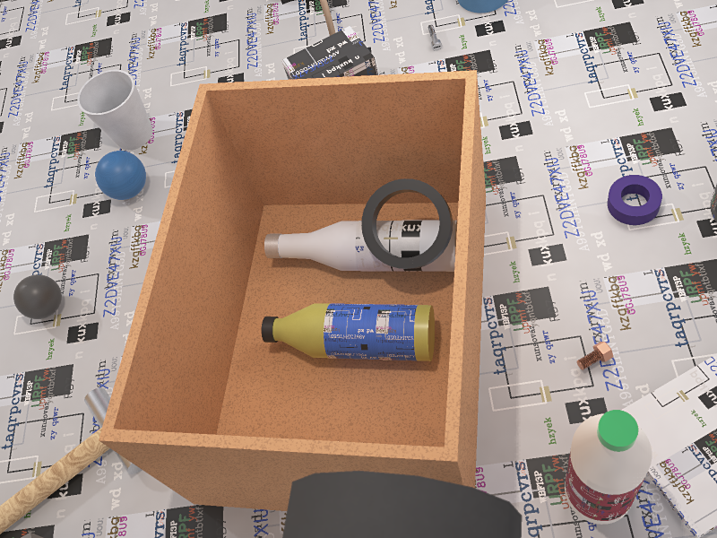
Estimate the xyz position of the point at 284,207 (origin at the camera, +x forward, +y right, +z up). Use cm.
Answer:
(101.0, -9.7, 8.1)

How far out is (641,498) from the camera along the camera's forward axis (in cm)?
75.2

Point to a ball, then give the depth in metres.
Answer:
(37, 297), 0.952 metres

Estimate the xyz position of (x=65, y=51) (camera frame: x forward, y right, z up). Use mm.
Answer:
(1259, -478, 355)

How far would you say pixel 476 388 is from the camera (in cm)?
79.8

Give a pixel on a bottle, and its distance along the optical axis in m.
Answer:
(607, 466), 0.625 m

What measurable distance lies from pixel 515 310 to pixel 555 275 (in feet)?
0.210

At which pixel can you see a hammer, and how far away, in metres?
(63, 466), 0.856 metres

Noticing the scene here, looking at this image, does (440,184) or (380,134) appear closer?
(380,134)

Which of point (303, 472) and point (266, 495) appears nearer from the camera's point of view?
point (303, 472)

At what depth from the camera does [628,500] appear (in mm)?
685

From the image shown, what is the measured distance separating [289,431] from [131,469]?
179mm

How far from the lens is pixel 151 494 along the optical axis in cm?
84.7

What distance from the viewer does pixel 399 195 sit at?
0.964 m

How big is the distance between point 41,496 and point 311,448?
0.411 m

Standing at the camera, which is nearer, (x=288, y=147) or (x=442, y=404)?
(x=442, y=404)

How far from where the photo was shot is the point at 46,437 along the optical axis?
2.976 ft

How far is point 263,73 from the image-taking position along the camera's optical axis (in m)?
1.147

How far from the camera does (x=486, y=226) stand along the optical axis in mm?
942

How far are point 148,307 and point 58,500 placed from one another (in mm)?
308
